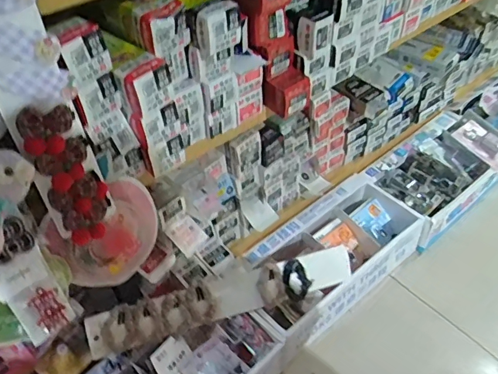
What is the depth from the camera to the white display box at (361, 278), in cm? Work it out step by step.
Opposite edges: (315, 307), (424, 218)
Physical size across the view ~ 26.8 cm
Apparent size = sqrt((424 - 315)**2 + (307 - 218)**2) = 141 px
Focal length ~ 470 px
Distance from the camera = focal length * physical size / apparent size = 470 * 26.8 / 141 = 89.3 cm
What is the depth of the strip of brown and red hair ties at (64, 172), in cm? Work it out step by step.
Opposite edges: (27, 107), (89, 242)
Physical size across the view ~ 14.3 cm
Apparent size = sqrt((89 - 27)**2 + (242 - 107)**2) = 149 px
Distance from the camera = focal length * physical size / apparent size = 470 * 14.3 / 149 = 45.1 cm
